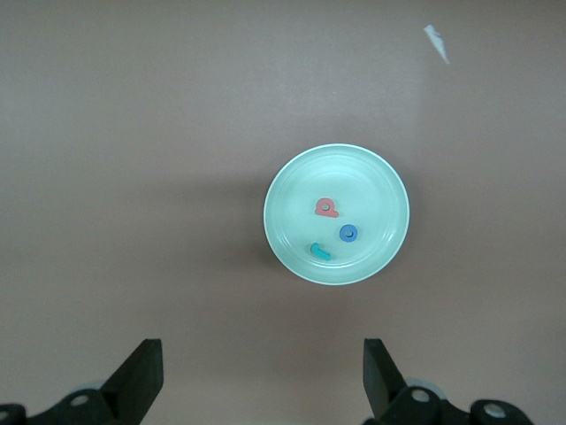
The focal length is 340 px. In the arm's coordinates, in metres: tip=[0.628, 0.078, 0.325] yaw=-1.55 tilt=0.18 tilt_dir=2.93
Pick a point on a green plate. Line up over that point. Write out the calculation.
Green plate: at (292, 186)
Where the gripper would land: (287, 198)
Offset right in the picture ≈ 0.006 m
Offset up in the picture ≈ 0.018 m
Picture right, in the arm's axes = (cos(yaw), sin(yaw)) = (cos(-1.55), sin(-1.55)) = (0.021, -1.000)
Picture up, in the arm's axes = (-sin(yaw), cos(yaw)) = (1.000, 0.021)
Move = offset right × picture right + offset up × picture up = 0.006 × (0.021, -1.000) + 0.018 × (1.000, 0.021) = (0.018, -0.006) m
Goal = tip + move = (0.628, 0.078) + (0.018, -0.006) = (0.646, 0.072) m
Length of the move = √(0.018² + (-0.006)²) = 0.019 m
Already lined up (within 0.02 m)? 0.019 < 0.02, so yes
